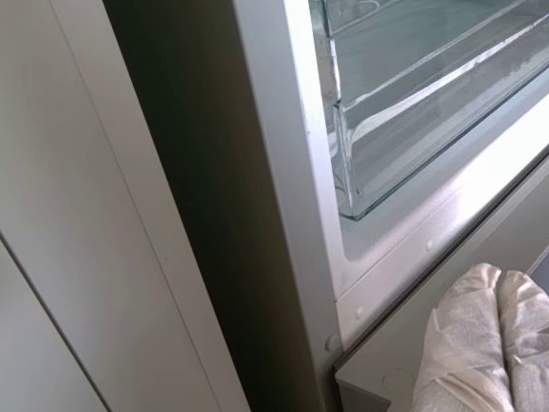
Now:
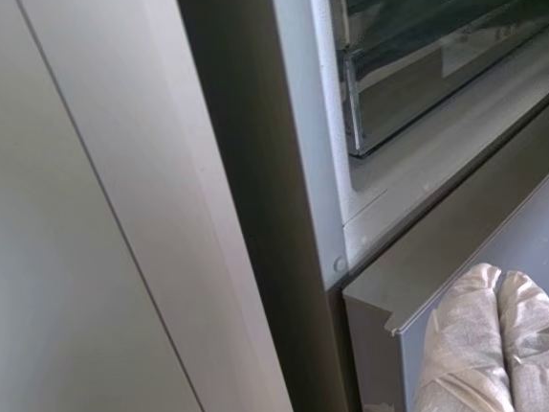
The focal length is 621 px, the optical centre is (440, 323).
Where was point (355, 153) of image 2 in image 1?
[348, 214]
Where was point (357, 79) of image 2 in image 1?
[349, 128]
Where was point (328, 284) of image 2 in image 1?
[319, 367]
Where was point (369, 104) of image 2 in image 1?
[364, 156]
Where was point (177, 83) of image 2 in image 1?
[128, 166]
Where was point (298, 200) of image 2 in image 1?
[282, 281]
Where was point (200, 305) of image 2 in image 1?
[166, 408]
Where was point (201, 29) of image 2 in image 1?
[160, 94]
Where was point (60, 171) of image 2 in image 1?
out of view
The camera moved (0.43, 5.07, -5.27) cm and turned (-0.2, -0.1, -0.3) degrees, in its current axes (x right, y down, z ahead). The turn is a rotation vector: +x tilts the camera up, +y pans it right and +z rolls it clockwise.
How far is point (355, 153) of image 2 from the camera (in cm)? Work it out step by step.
Match in image 1: (348, 214)
Lens distortion: small
Corrected for the turn = (348, 214) rotated by (0.2, 0.1, 0.3) degrees = (350, 211)
Disparity in y = 211 − 153 = 58 px
Pixels from centre = 211 − 323 = -112 px
Depth = (focal length × move down − pixels from centre × move ahead) ÷ disparity = (621 × 5.07 − (-112) × (-5.27)) ÷ 58 = (3148.47 − 590.24) ÷ 58 = 2558.23 ÷ 58 = 44.1 cm
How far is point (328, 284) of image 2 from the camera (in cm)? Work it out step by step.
Match in image 1: (319, 367)
Lens distortion: small
Corrected for the turn = (319, 367) rotated by (0.2, 0.1, 0.3) degrees = (320, 364)
Disparity in y = 364 − 284 = 80 px
Pixels from centre = 364 − 323 = 41 px
Depth = (focal length × move down − pixels from centre × move ahead) ÷ disparity = (621 × 5.07 − 41 × (-5.27)) ÷ 80 = (3148.47 − (-216.07)) ÷ 80 = 3364.54 ÷ 80 = 42.1 cm
